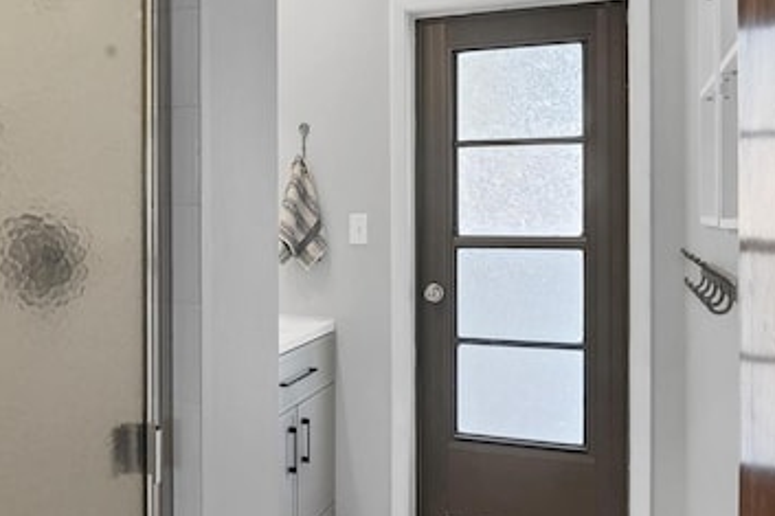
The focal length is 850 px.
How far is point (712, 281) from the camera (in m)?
1.94
